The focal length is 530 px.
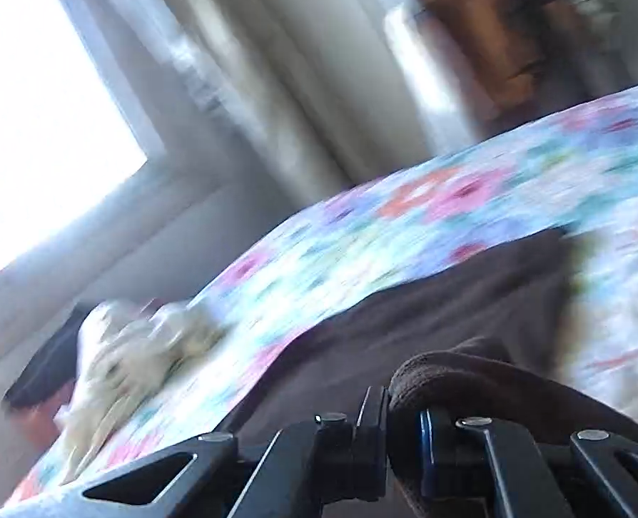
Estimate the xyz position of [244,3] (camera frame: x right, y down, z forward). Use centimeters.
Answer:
(-27.7, -86.4, 165.6)

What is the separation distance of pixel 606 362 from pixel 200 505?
0.33 meters

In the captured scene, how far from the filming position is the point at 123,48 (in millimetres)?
1626

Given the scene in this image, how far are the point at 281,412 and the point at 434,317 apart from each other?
174 mm

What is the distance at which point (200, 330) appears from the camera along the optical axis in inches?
33.94

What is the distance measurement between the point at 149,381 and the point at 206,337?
0.396ft

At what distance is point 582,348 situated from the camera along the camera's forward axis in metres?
0.35

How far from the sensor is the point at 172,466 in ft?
0.27

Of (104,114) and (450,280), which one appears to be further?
(104,114)

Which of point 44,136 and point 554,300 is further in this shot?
point 44,136

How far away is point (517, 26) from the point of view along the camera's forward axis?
43.03 inches

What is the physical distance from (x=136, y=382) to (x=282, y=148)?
990 millimetres

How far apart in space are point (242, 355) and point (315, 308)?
0.12 meters

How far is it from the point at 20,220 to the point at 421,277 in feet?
4.10

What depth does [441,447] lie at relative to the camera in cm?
9.1

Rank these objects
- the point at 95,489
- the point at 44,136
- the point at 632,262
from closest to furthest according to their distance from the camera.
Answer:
the point at 95,489, the point at 632,262, the point at 44,136

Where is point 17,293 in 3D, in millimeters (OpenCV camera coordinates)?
(-814, 83, 1258)

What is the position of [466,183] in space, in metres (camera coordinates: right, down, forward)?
(0.230, -0.120, 0.810)

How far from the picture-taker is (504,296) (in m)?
0.47

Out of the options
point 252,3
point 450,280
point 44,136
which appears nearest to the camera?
point 450,280

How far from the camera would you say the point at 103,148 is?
158.1 cm

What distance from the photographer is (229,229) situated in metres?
1.73

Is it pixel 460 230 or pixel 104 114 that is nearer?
pixel 460 230
